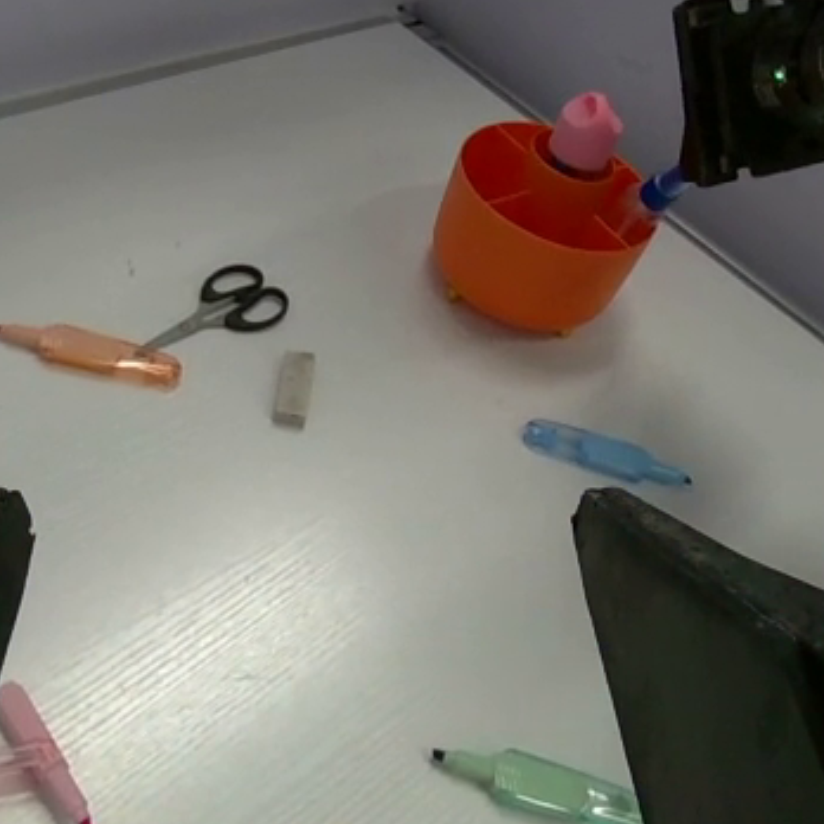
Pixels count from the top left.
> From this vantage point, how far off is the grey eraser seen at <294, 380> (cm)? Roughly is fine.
59 cm from the camera.
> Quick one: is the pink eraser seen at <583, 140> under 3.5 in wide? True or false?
True.
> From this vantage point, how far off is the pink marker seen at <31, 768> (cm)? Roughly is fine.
Its depth is about 41 cm.
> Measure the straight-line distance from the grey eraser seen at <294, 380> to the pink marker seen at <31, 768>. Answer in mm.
Close to 277 mm.
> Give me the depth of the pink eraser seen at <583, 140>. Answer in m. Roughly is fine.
Looks like 0.60 m.
